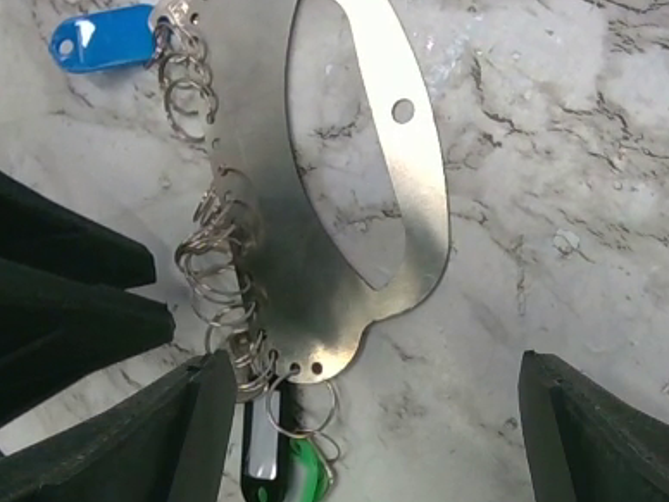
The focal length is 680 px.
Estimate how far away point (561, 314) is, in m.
0.196
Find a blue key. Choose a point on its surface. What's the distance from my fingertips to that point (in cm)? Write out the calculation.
Where the fingertips would meet: at (371, 373), depth ≈ 14.9 cm
Blue key: at (107, 38), depth ≈ 25.5 cm
Forward = object depth − fingertip depth = 25.5 − 14.9 = 10.6 cm
Right of the fingertips ≈ -10.5 cm
Down from the fingertips ≈ -11.3 cm
Straight-line distance = √(forward² + right² + down²) = √(10.6² + (-10.5)² + (-11.3)²) = 18.7 cm
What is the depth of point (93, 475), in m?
0.085
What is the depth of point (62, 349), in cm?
19.7
